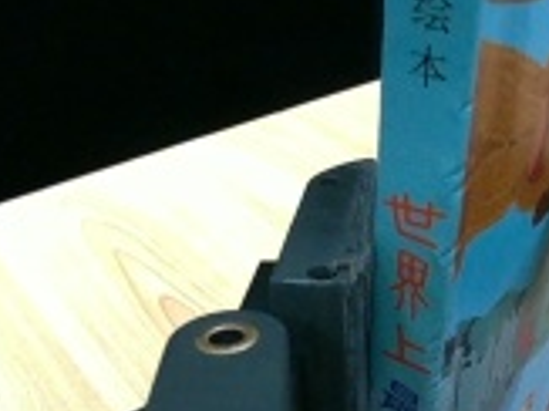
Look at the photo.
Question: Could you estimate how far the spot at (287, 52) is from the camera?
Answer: Its depth is about 147.8 centimeters.

